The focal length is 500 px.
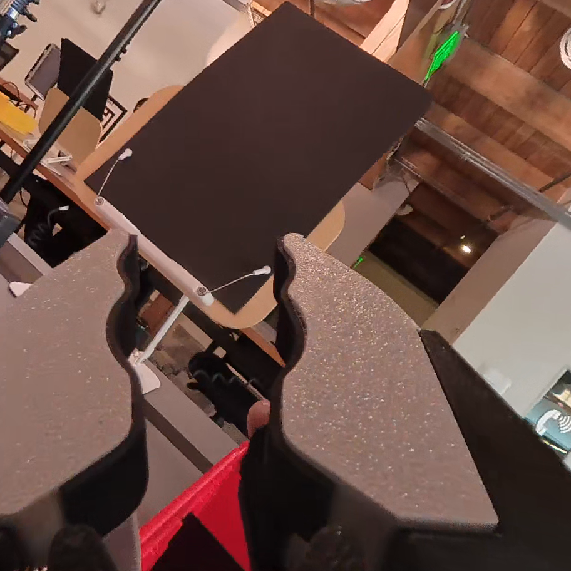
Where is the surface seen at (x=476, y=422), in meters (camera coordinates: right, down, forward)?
(0.027, 0.020, 0.082)

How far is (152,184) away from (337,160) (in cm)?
25.7

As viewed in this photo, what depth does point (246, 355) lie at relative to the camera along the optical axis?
195.6cm

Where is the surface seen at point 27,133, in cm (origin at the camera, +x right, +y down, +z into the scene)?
(-131.4, -77.6, 234.3)

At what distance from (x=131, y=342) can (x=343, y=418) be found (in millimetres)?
46

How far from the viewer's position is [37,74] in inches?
117.23

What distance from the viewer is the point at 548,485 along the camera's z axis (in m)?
0.075

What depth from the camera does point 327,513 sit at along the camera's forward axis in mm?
72

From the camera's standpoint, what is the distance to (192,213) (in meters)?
0.662

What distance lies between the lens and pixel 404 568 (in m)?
0.065

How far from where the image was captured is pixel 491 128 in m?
5.253

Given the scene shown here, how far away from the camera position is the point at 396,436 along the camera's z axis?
78 millimetres

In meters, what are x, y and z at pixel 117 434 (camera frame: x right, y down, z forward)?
(-0.025, 0.021, 0.071)

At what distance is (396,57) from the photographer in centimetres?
316.1
